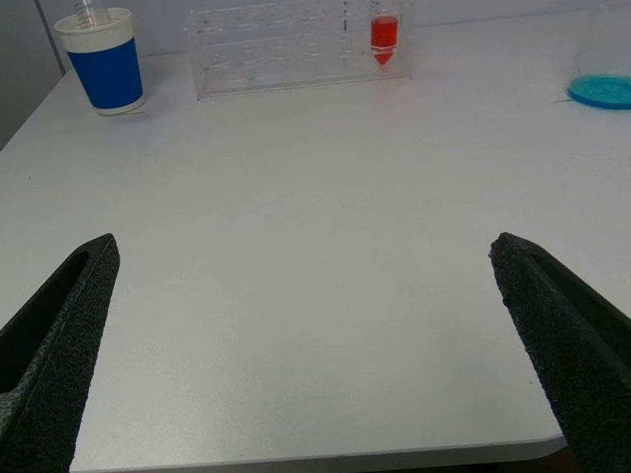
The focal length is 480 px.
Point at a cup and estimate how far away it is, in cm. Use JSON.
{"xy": [101, 46], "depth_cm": 47.4}
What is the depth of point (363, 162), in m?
0.401
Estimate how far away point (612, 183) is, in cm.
34.3
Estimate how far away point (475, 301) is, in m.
0.278
